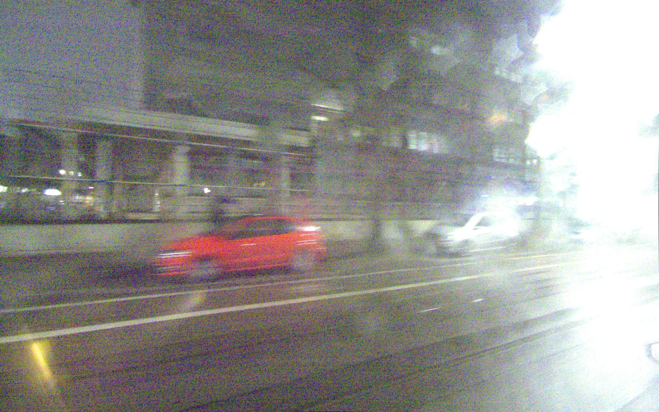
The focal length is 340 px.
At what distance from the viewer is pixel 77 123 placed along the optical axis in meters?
14.4

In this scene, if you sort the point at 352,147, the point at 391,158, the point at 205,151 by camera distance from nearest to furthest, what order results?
the point at 205,151, the point at 352,147, the point at 391,158

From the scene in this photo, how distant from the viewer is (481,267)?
926cm

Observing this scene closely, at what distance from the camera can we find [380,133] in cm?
1040

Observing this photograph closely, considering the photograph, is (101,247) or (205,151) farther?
(205,151)

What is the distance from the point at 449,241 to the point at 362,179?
15.5 metres

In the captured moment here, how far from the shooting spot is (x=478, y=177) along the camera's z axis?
33.7m

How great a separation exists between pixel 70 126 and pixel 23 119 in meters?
1.48

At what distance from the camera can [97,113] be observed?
15.5 m

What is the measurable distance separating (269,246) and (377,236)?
12.4 feet

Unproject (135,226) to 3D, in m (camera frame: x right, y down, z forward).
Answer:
(-6.36, 0.55, 10.91)

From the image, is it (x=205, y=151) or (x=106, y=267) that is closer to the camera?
(x=106, y=267)

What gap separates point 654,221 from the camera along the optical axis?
22109 mm

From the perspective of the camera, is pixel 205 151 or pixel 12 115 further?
pixel 205 151

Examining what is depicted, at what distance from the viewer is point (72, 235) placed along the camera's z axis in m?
10.1

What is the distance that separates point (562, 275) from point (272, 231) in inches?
269

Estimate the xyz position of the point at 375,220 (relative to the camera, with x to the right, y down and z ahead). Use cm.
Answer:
(135, 36, 1054)

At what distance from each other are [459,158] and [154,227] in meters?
28.1

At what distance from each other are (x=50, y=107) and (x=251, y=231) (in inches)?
515

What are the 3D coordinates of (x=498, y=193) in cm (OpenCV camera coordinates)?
(1747, -156, 3545)

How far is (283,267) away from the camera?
877 centimetres

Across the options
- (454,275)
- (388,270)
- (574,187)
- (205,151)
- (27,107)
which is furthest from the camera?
(574,187)

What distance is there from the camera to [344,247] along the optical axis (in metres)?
11.5
